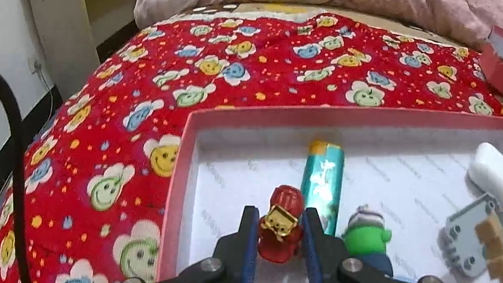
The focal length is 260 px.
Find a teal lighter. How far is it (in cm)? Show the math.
Location: (322, 179)
Edges: (301, 184), (340, 189)
Size in the image = sqrt((340 - 301)**2 + (189 - 184)**2) = 39 px
Real size ~ 2.3 cm
Depth = focal length * real size / size in the image = 260 * 2.3 / 39 = 15.3 cm
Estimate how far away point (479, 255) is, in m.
0.12
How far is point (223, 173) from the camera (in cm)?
16.0
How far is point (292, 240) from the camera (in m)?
0.12
